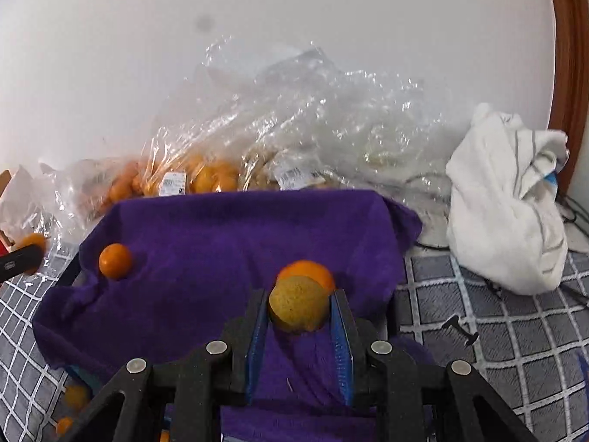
I want a half-size crop that includes the part of the purple towel at (x=201, y=250). Which half do I discard, left or right?
right
The grid-patterned cloth at (x=441, y=289) would fall on which page of a book spread, right or left, if the image is printed mirrored?
left
